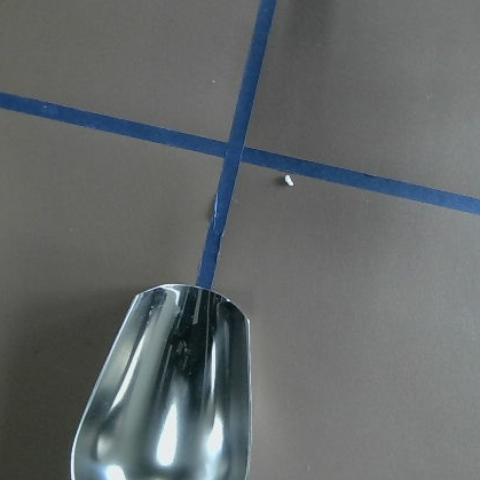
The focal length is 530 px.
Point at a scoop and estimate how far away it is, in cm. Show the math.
Position in the image: (162, 446)
Endpoints: (83, 416), (250, 416)
Size in the image = 250 − 83 = 167 px
Real size ≈ 9.6 cm
Depth = focal length × real size ÷ size in the image = 530 × 9.6 ÷ 167 = 30.5 cm
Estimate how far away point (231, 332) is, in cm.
32.5
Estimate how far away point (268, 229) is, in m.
0.335
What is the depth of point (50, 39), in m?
0.337
